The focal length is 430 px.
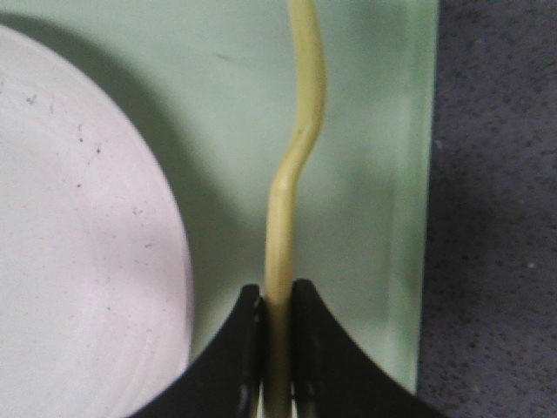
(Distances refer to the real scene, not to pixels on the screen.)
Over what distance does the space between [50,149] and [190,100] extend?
0.185 ft

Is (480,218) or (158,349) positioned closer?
(158,349)

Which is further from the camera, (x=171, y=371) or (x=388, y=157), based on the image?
(x=388, y=157)

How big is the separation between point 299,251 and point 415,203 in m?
0.049

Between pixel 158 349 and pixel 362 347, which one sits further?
pixel 362 347

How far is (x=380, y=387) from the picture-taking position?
6.8 centimetres

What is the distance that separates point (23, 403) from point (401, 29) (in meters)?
0.209

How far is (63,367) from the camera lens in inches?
6.54

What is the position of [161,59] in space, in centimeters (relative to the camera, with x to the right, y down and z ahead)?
(-4.5, -5.5, 17.0)

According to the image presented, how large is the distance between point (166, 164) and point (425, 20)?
0.117 m

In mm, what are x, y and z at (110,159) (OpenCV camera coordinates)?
(-62, -15, 162)

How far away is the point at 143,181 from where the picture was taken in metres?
0.156

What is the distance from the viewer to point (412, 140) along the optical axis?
0.170 meters

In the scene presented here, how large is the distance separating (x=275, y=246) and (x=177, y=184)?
7.5cm

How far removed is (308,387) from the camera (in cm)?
6.8

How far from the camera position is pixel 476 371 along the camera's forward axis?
0.591 feet

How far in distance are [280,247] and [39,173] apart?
111 mm

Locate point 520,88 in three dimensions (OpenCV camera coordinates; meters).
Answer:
(0.103, -0.046, 0.182)

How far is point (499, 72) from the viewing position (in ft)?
0.595

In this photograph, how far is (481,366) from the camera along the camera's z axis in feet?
0.591

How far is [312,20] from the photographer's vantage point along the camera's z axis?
6.45 inches
